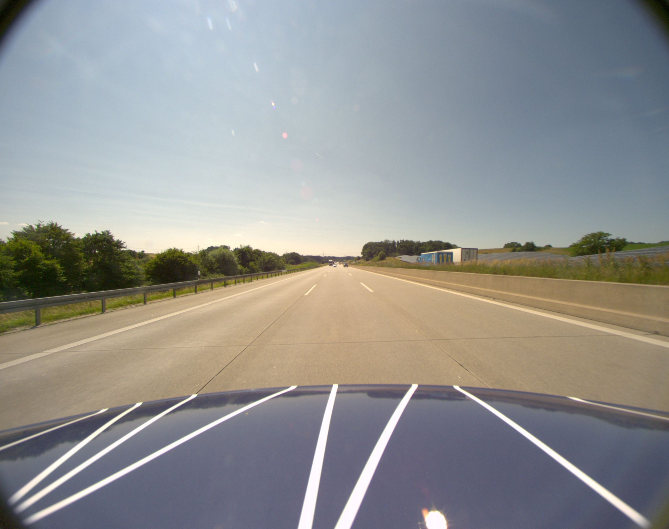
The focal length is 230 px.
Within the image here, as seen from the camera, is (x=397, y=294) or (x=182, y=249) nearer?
(x=397, y=294)

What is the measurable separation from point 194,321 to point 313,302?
14.8 feet

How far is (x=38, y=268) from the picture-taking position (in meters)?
30.0

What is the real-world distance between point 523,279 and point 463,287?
333 centimetres

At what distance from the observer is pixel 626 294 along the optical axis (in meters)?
5.00

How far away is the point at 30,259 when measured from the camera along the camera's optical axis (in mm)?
29238

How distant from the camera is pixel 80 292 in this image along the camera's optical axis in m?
35.0

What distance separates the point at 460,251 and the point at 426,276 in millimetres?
21804

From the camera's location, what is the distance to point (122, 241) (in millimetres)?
45681

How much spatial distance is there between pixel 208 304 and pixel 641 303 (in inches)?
532

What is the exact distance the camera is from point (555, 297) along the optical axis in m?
6.58

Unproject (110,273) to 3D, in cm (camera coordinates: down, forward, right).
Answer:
(111, 4218, -4055)

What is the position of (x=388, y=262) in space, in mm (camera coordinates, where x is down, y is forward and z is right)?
(-541, 29723, 6637)

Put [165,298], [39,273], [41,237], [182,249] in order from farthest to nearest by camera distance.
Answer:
[182,249], [41,237], [39,273], [165,298]

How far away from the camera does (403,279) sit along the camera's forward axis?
2071cm

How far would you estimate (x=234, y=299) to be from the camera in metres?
12.2

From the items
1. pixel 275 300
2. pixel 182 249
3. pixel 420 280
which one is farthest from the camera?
pixel 182 249

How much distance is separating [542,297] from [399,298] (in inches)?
194

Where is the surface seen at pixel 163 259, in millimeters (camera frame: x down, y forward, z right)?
(-1508, 44711, -32786)

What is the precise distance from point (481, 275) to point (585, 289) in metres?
4.81

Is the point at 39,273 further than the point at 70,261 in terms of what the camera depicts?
No

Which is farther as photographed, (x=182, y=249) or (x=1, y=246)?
(x=182, y=249)

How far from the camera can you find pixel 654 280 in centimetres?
541
